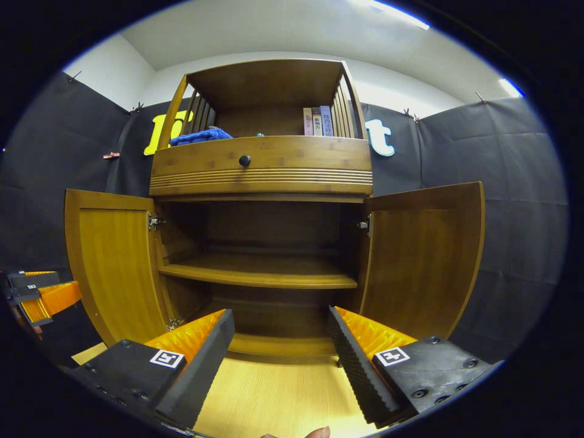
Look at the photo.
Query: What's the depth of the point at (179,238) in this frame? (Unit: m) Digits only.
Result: 0.546
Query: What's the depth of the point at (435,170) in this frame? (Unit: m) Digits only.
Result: 0.919
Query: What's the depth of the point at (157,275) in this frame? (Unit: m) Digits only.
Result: 0.416
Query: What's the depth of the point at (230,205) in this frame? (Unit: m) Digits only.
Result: 0.787
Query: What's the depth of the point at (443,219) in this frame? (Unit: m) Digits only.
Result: 0.192
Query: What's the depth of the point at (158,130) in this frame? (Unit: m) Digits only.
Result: 0.759
